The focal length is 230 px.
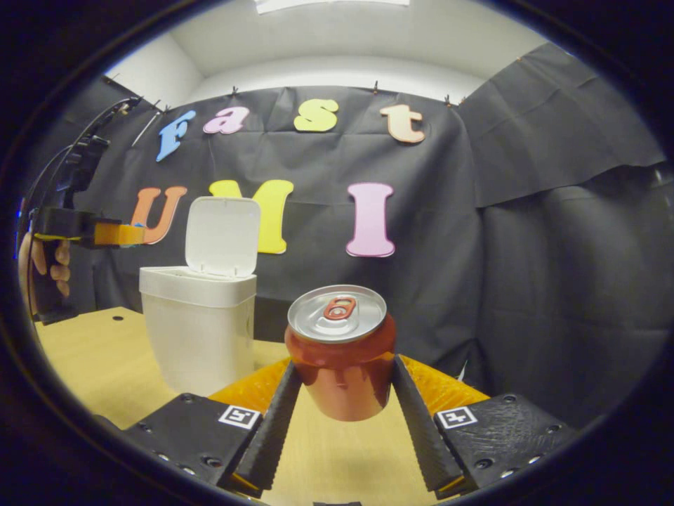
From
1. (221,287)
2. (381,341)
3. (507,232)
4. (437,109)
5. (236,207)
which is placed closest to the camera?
(381,341)

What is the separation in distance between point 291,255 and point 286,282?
10.6 cm

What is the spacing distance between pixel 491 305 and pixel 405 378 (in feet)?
2.453

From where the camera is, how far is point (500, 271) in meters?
0.615

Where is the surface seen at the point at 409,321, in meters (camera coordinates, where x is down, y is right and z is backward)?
(0.275, 0.256, -0.733)

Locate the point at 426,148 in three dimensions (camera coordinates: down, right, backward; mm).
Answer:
(-489, 357, -775)

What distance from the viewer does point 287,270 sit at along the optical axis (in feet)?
2.500

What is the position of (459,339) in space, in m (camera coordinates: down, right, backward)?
(0.366, 0.457, -0.695)

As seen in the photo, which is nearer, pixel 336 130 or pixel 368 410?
pixel 368 410

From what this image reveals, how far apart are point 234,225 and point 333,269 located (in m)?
0.376

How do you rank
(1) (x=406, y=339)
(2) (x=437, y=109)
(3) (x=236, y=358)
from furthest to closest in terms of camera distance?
(2) (x=437, y=109)
(1) (x=406, y=339)
(3) (x=236, y=358)

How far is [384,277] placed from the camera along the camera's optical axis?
75.2 cm

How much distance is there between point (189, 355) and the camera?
291 millimetres

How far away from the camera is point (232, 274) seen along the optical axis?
0.494m

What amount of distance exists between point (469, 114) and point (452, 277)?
85.7 centimetres

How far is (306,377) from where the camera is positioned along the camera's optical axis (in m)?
0.114

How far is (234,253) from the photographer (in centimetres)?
49.3

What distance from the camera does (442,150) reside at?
767 mm

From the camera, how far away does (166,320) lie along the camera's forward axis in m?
0.285

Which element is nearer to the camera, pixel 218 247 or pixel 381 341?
pixel 381 341

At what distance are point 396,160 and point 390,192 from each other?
0.564ft

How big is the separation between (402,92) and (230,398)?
4.405 ft

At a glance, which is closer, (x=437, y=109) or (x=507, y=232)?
(x=507, y=232)
